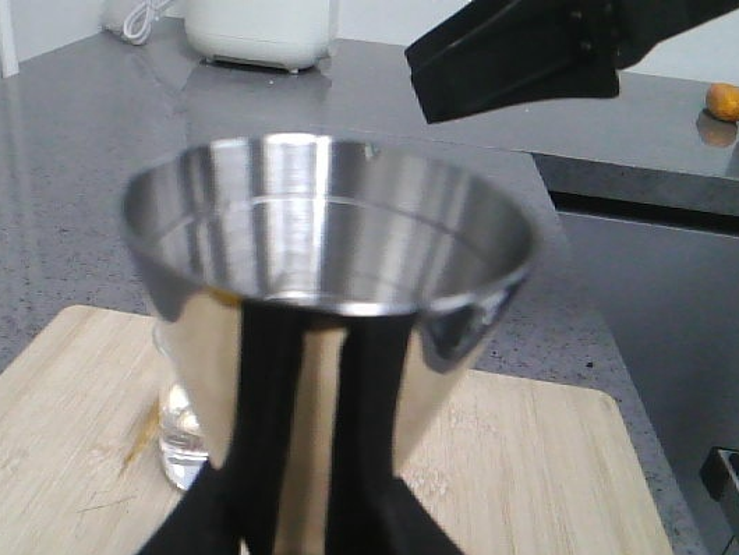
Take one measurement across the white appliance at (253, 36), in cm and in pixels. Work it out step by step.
True span ≈ 20.2 cm
Edge pixels: (188, 36), (333, 36)
Span in the image = 333 - 188 = 145 px
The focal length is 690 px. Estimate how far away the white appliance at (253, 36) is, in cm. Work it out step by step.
Depth = focal length · true span / span in the image = 690 · 20.2 / 145 = 96.1 cm
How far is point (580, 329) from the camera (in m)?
0.43
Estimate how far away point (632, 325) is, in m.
0.84
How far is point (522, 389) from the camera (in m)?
0.33
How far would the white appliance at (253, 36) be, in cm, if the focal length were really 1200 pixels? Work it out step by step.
Depth = focal length · true span / span in the image = 1200 · 20.2 / 145 = 167.2 cm
